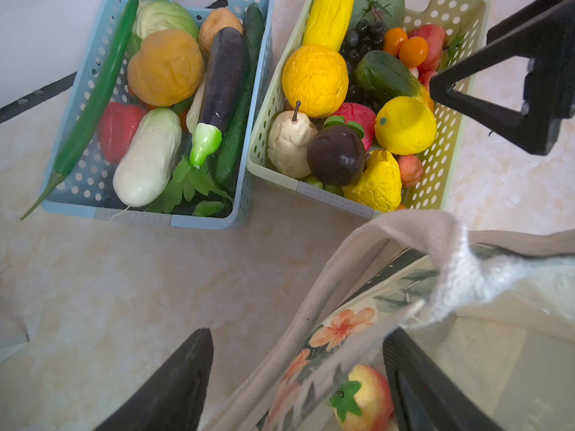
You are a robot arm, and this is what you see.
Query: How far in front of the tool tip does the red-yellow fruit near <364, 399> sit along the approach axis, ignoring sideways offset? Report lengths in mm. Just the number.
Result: 65
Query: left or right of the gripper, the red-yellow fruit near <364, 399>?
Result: right
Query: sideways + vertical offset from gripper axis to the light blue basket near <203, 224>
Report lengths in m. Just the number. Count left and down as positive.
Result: 0.087, 0.034
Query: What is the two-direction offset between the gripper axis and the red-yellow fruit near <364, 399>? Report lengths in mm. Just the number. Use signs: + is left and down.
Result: -68, 171
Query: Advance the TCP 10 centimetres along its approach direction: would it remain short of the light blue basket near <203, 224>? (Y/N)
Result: Y
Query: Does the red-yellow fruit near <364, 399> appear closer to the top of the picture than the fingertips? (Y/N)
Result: N
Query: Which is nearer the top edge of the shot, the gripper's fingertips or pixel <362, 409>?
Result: the gripper's fingertips
